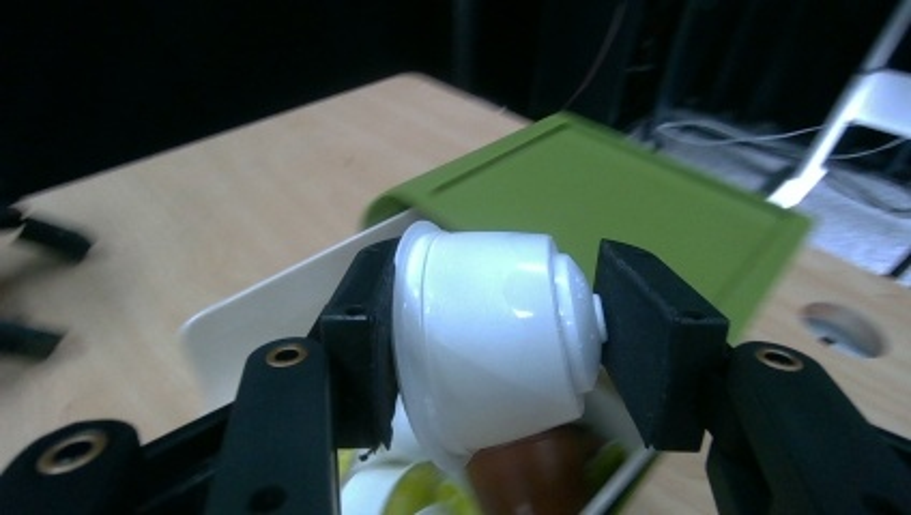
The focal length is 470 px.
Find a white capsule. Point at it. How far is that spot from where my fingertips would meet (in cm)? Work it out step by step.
Where the fingertips would meet: at (491, 284), depth ≈ 11.2 cm
White capsule: at (488, 331), depth ≈ 8.3 cm
Forward = object depth - fingertip depth = 8.3 - 11.2 = -2.9 cm
Right of the fingertips ≈ -0.3 cm
Down from the fingertips ≈ 0.7 cm
Straight-line distance = √(forward² + right² + down²) = √((-2.9)² + (-0.3)² + 0.7²) = 3.0 cm
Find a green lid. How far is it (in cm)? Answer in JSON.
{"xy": [602, 194], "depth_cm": 22.0}
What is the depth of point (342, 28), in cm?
122.2
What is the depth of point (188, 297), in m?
0.328
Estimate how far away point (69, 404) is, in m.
0.263
